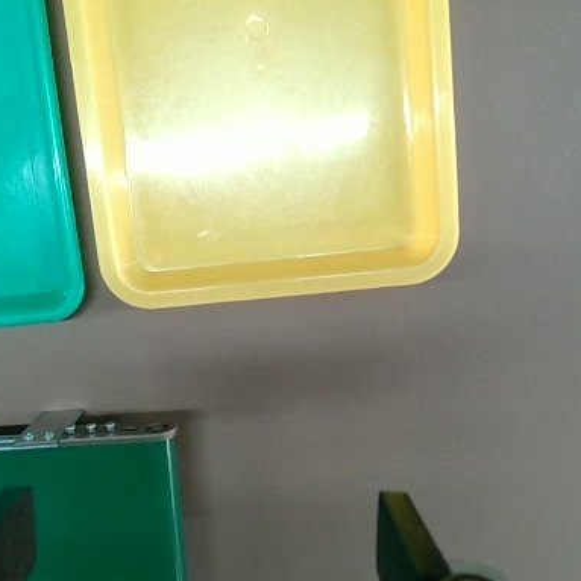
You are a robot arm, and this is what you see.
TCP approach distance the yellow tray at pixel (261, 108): 295mm
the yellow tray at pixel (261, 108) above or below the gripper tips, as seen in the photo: above
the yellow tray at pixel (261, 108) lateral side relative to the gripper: right
